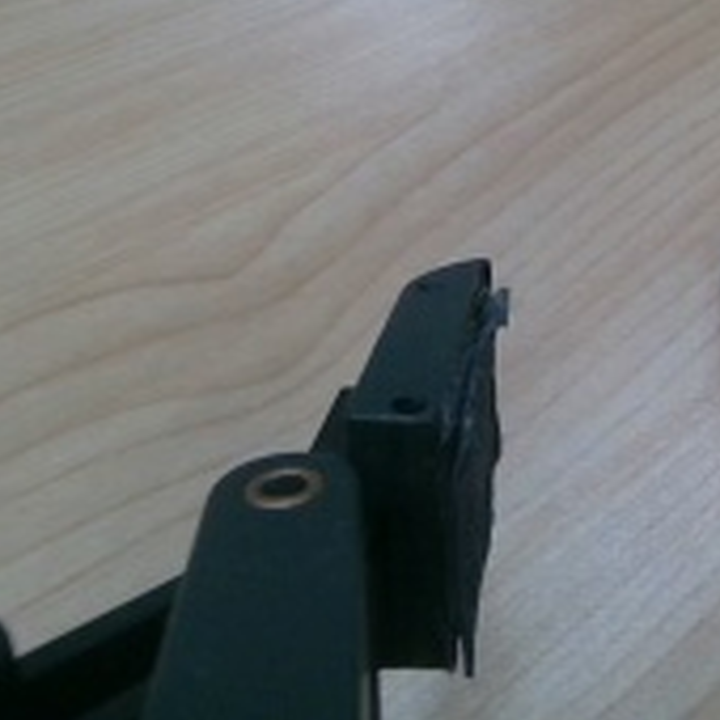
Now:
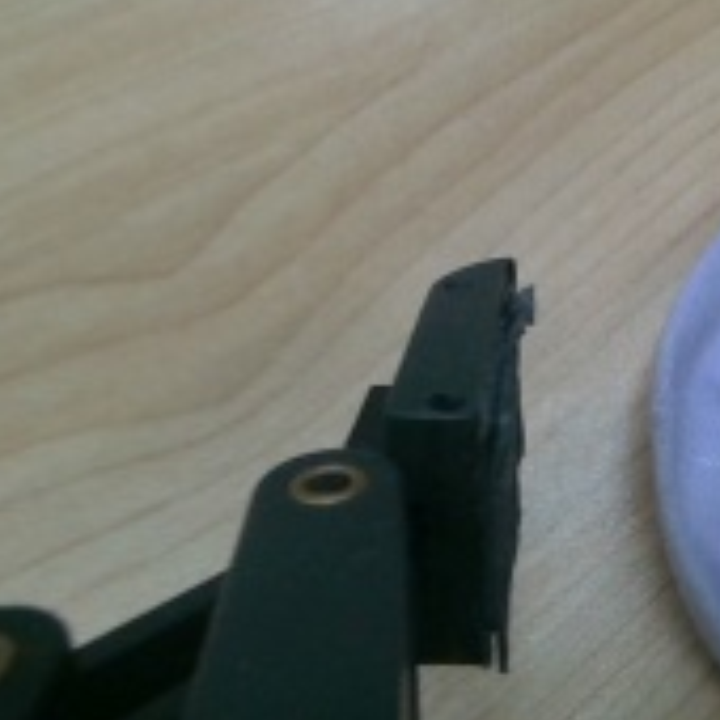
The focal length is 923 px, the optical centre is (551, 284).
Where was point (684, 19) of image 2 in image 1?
[668, 62]
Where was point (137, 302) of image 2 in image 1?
[203, 299]
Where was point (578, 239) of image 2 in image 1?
[576, 243]
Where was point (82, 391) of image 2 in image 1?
[158, 370]
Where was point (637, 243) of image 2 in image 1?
[628, 245]
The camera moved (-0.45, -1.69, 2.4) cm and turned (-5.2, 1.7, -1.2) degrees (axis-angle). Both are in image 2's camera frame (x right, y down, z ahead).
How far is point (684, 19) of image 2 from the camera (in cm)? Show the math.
Match in image 1: (668, 62)
Lens distortion: small
Without the rotation = (668, 62) rotated by (5.2, -1.7, 1.2) degrees = (649, -26)
Parallax in y = -26 − 19 = -45 px
Pixels from centre = -26 − 284 = -310 px
Depth = (focal length × move down − pixels from centre × move ahead) ÷ parallax = (923 × (-1.69) − (-310) × 2.4) ÷ (-45) = (-1559.87 − (-744)) ÷ (-45) = -815.87 ÷ (-45) = 18.1 cm
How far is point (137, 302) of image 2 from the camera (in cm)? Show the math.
Match in image 1: (203, 299)
Lens distortion: small
Without the rotation = (203, 299) rotated by (5.2, -1.7, 1.2) degrees = (171, 207)
Parallax in y = 207 − 302 = -95 px
Pixels from centre = 207 − 284 = -77 px
Depth = (focal length × move down − pixels from centre × move ahead) ÷ parallax = (923 × (-1.69) − (-77) × 2.4) ÷ (-95) = (-1559.87 − (-184.8)) ÷ (-95) = -1375.07 ÷ (-95) = 14.5 cm
